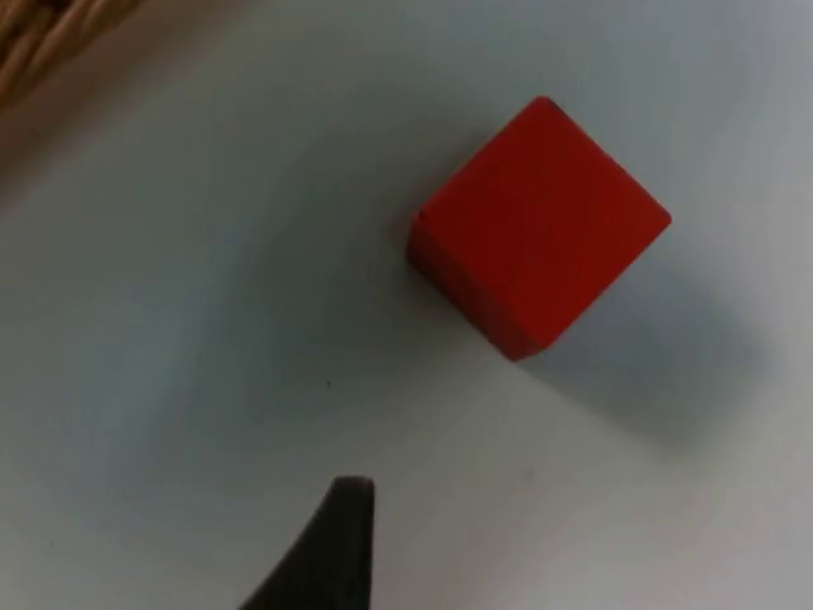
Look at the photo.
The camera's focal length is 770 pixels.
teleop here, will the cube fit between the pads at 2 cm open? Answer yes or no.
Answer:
No.
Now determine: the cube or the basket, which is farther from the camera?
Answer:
The basket.
